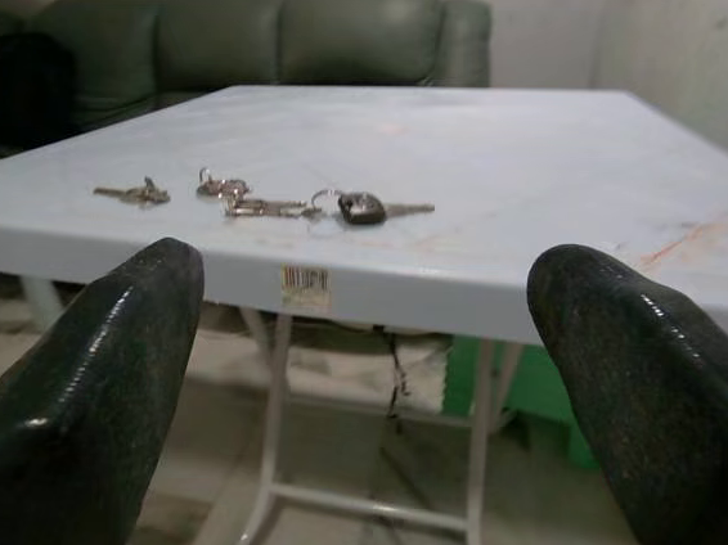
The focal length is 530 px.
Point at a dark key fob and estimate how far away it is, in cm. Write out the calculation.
Position in the image: (362, 208)
Edges: (340, 208), (385, 208)
Size in the image = 385 - 340 = 45 px
Physical size ~ 3.5 cm
Depth = focal length * physical size / size in the image = 530 * 3.5 / 45 = 41.2 cm
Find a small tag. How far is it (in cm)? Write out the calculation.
Position in the image: (304, 285)
Edges: (282, 288), (328, 288)
Size in the image = 328 - 282 = 46 px
Physical size ~ 3.2 cm
Depth = focal length * physical size / size in the image = 530 * 3.2 / 46 = 36.9 cm
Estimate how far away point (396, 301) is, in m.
0.336
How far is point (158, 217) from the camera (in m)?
0.422
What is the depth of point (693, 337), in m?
0.065
